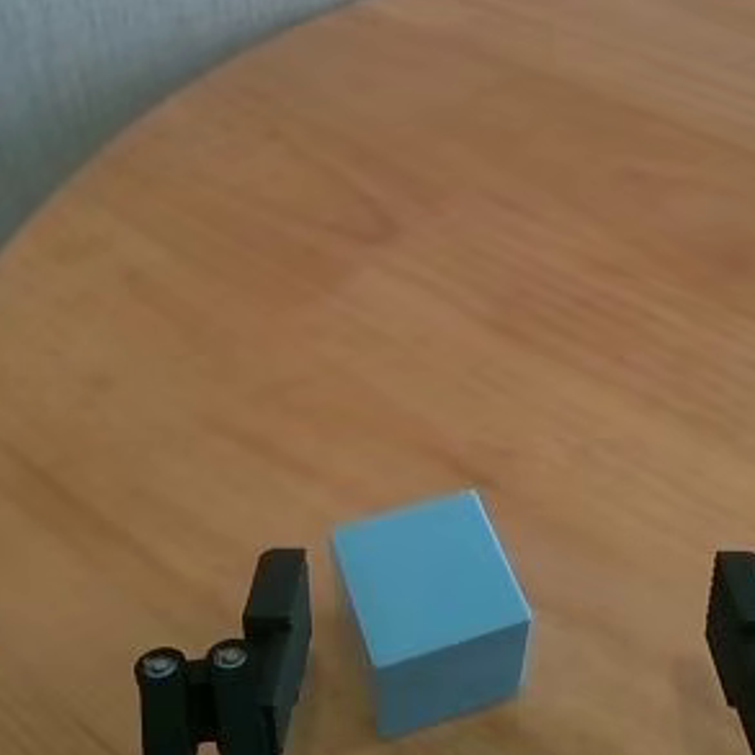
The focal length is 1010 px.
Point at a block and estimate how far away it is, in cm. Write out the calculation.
Position in the image: (439, 609)
Edges: (412, 507), (464, 712)
Size in the image = sqrt((464 - 412)**2 + (712 - 507)**2) = 211 px
Physical size ~ 4.1 cm
Depth = focal length * physical size / size in the image = 1010 * 4.1 / 211 = 19.6 cm
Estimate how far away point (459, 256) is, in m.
0.298
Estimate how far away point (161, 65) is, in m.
0.406
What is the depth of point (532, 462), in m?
0.243
